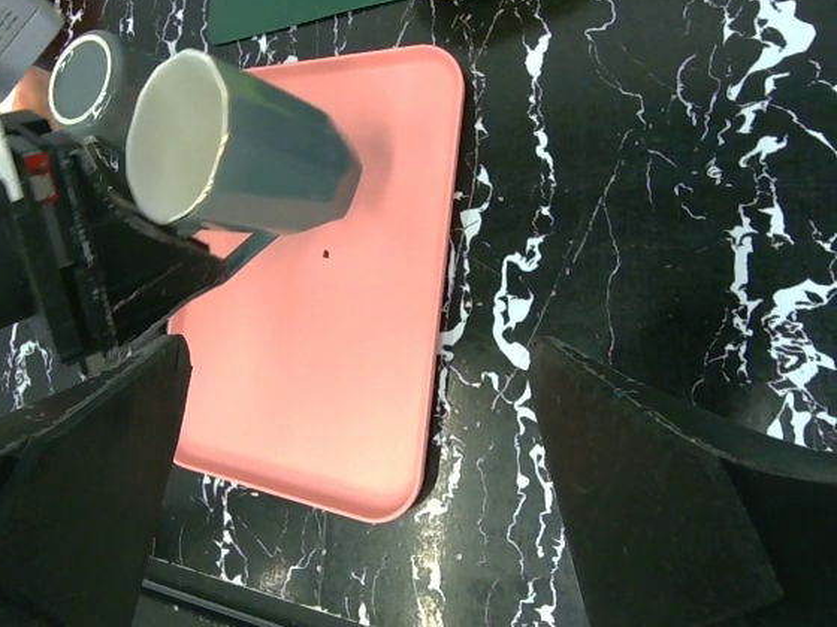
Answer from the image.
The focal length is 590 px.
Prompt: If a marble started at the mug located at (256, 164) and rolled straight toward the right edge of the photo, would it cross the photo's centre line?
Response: yes

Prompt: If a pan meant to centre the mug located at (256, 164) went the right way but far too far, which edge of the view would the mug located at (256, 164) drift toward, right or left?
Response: right

